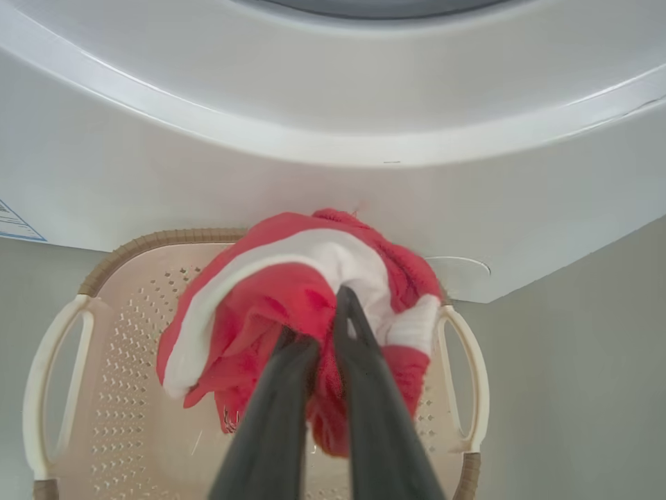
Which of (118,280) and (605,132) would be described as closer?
(605,132)

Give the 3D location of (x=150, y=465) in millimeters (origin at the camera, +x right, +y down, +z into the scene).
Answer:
(-176, 208, 306)

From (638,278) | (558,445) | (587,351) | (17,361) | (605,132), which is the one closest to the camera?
(605,132)

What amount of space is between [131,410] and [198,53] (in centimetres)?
31.6

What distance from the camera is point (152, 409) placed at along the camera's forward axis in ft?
1.09

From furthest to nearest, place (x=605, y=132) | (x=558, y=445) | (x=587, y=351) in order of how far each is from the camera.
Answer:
1. (x=587, y=351)
2. (x=558, y=445)
3. (x=605, y=132)

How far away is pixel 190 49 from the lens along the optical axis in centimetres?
19.1

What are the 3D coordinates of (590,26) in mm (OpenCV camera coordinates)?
(129, -113, 172)

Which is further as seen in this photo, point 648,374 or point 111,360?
point 648,374

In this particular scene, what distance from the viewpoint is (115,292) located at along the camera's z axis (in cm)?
28.9

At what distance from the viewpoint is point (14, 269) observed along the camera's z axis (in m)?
0.37

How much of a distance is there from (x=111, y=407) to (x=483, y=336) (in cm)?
45.5

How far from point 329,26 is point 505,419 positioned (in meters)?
0.48

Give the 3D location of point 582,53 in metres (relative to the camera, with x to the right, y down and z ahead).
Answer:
(0.133, -0.105, 0.183)

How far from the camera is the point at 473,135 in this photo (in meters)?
0.23

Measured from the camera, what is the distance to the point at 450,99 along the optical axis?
21.2 centimetres

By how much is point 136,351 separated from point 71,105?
236 millimetres

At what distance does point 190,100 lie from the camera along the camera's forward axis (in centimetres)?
21.7

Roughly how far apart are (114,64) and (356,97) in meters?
0.14

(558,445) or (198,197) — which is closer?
(198,197)

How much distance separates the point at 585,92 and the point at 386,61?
11.5cm

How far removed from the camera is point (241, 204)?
0.28 metres

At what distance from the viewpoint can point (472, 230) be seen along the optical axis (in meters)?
0.30
